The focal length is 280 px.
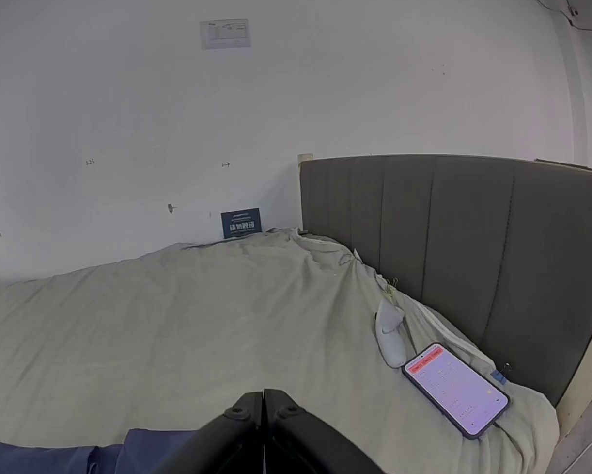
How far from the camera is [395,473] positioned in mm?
208

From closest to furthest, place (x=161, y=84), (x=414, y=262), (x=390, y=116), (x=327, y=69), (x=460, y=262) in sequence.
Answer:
(x=460, y=262) → (x=414, y=262) → (x=161, y=84) → (x=327, y=69) → (x=390, y=116)

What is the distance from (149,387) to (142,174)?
98.6cm

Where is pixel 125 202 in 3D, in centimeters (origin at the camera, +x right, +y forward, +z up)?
(-74.5, 105.9, 17.5)

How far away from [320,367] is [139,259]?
0.936m

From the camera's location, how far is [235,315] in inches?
21.21

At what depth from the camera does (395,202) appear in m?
0.560

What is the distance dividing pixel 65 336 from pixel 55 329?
71mm

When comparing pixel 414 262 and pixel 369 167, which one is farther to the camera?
pixel 369 167

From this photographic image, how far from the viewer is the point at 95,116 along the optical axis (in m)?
0.931

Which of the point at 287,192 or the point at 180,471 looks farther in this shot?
the point at 287,192

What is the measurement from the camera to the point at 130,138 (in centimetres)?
101.2

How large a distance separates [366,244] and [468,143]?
1514 mm

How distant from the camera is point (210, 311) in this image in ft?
1.833

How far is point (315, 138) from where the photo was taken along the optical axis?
128.2cm

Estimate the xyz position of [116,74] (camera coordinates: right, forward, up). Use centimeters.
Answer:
(-75.8, 91.9, 75.5)

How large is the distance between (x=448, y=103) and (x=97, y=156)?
1.966 metres

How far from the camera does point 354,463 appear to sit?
0.052 m

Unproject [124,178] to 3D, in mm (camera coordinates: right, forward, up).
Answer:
(-739, 1039, 278)

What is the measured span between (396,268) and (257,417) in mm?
552

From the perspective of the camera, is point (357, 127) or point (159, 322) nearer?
point (159, 322)

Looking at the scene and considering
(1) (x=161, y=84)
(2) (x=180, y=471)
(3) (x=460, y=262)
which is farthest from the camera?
(1) (x=161, y=84)

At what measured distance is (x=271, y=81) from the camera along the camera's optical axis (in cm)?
115.6
